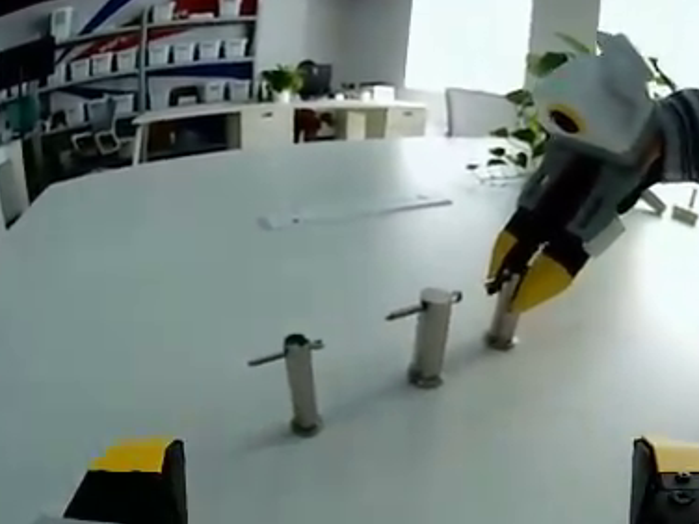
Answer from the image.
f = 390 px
the surface at (x=90, y=160) or the surface at (x=519, y=62) nearer camera: The surface at (x=519, y=62)
z offset the surface at (x=670, y=77) from the surface at (x=263, y=281): 1.29 meters
range to the surface at (x=564, y=242): 0.23 meters
sensor-to-surface at (x=400, y=77) distance: 4.28 meters
range to the surface at (x=188, y=476): 0.18 meters
